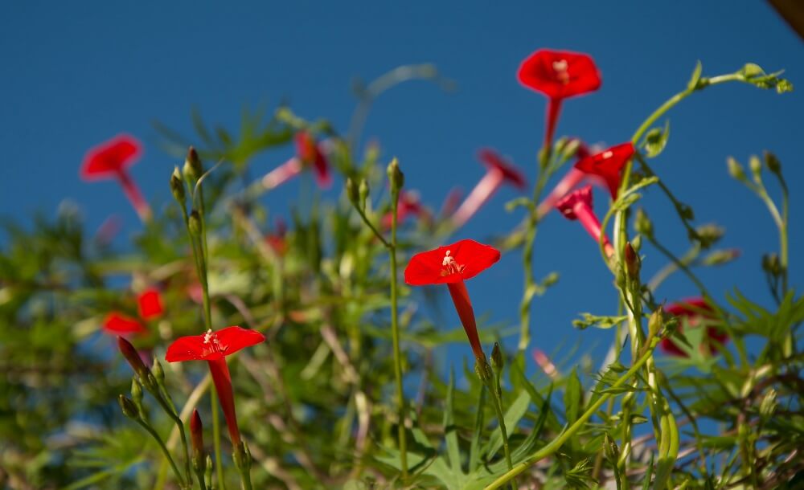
Query: Quick one: depth of the red flower tube @ (454,279)? Give it in mm. No need to be exact.
Result: 328
Query: How far apart, point to point, are the slender green stem @ (396,338) and the red flower tube @ (454,279)? Give it in mm. No need to be exact.
Result: 52
Query: Guess how far the red flower petal @ (212,345) is from the lens. Give it in mm. No need to be exact.
Result: 338
Query: Give me the depth of the slender green stem @ (396,338). Give it in mm. No need to be exact.
Result: 375
Query: Where along the depth axis is pixel (563,75), counting from the camera? Give it in mm. No need to be exact.
Result: 430
